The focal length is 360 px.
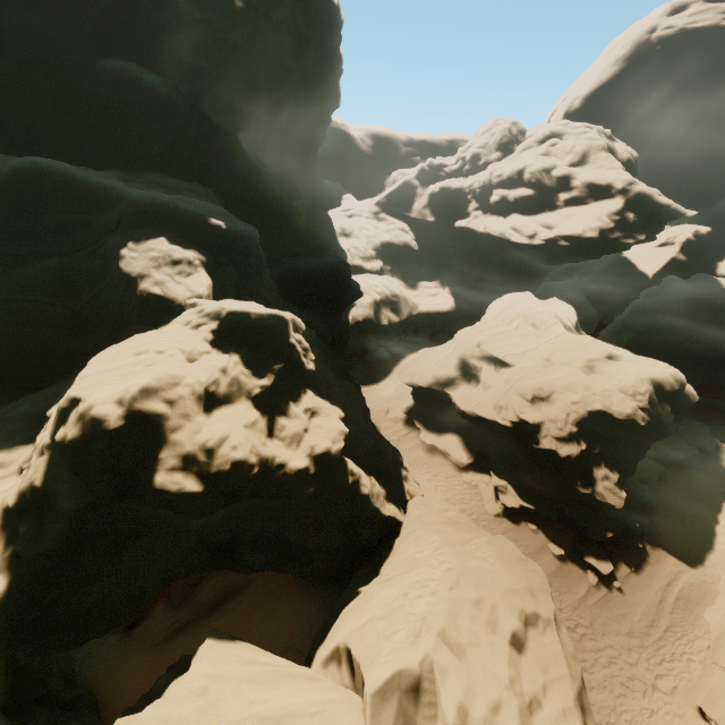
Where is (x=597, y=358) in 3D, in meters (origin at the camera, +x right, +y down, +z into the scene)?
(14.79, -0.25, 22.81)

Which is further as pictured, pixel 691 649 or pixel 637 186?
pixel 637 186

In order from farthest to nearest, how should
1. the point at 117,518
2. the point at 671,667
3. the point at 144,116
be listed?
the point at 144,116 > the point at 671,667 > the point at 117,518

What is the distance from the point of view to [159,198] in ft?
57.4

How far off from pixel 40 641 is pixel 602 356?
93.0ft

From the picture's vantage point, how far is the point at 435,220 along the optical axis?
50844mm

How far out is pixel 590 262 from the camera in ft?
178

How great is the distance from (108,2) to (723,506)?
4957 cm

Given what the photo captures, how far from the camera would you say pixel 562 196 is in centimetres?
3878

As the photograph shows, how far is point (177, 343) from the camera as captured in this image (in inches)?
441

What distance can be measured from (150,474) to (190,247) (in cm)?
1149

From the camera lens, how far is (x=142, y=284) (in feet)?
47.5

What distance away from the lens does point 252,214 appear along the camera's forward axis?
26812mm

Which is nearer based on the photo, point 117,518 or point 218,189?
point 117,518

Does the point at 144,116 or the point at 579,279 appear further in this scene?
the point at 579,279

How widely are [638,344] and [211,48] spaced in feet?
149

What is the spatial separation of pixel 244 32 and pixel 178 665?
119 feet

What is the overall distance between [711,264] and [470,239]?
120 ft

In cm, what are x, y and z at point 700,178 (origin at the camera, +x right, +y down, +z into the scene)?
(5920, -3223, 6347)

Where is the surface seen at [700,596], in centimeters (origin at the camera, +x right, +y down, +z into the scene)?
(1456, 1007, 1561)

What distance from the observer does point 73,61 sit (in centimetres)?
2175

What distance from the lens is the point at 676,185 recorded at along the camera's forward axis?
64.8 m

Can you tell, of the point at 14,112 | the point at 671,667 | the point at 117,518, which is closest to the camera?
the point at 117,518
